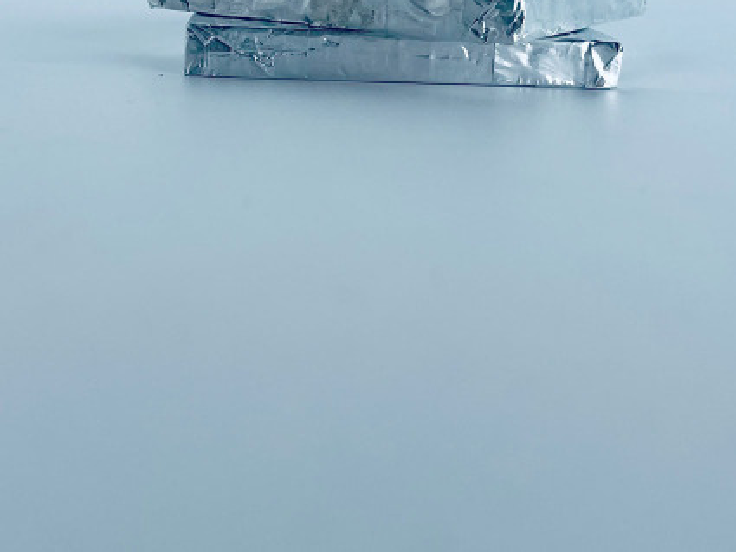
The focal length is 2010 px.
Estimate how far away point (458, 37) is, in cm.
47.3
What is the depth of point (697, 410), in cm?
30.4
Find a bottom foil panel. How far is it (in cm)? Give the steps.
Pixel: (393, 56)
Opposite edges: (189, 49), (619, 66)
Size in the image = sqrt((619 - 189)**2 + (66 - 49)**2) = 430 px
True size ~ 10.5 cm
Distance = focal length * true size / size in the image = 2010 * 10.5 / 430 = 49.1 cm
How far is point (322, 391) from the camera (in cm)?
30.7
